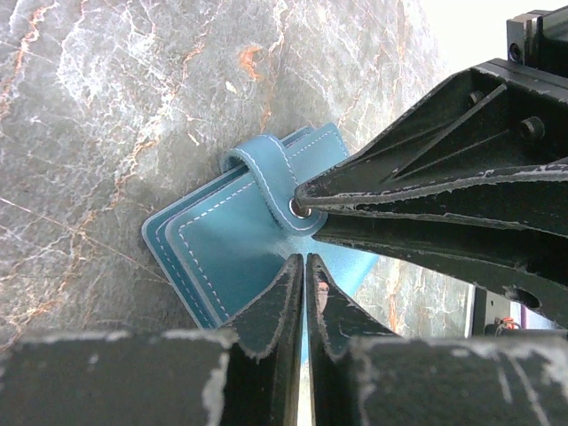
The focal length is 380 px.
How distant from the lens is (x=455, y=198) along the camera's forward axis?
10.5cm

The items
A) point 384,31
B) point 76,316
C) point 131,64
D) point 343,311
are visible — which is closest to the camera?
point 343,311

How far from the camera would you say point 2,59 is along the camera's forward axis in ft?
0.350

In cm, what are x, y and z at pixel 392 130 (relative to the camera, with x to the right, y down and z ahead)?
(4.0, -3.0, 13.9)

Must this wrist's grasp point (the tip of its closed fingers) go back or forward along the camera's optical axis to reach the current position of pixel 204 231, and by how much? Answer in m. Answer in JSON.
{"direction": "back", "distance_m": 0.026}

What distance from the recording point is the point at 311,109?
203 millimetres

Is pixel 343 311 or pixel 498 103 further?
pixel 498 103

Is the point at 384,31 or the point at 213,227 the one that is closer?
the point at 213,227

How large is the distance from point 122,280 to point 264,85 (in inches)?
4.26

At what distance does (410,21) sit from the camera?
1.097 feet

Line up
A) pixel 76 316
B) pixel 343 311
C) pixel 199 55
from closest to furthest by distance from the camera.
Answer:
pixel 343 311 < pixel 76 316 < pixel 199 55

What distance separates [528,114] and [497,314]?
28.9cm

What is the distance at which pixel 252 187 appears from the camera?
0.461 feet

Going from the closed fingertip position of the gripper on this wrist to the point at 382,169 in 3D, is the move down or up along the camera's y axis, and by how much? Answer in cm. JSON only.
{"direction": "up", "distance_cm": 3.4}

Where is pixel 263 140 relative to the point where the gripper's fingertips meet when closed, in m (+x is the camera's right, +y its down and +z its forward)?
(-0.015, -0.047, 0.002)

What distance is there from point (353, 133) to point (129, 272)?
0.514 feet

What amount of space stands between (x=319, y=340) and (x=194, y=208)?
0.066 meters

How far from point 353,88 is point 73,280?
0.631 ft

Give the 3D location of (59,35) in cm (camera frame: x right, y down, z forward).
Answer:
(-6.7, -5.3, 11.8)

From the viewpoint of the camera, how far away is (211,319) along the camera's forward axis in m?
0.125

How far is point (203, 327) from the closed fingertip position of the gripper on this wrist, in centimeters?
4.4

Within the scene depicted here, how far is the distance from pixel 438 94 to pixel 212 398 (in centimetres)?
13.2

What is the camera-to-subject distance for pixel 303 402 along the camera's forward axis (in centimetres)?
16.3

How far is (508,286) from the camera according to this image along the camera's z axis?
110 mm

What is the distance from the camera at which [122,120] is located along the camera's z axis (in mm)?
128

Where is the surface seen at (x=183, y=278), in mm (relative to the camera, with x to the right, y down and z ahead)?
(-32, 21, 123)
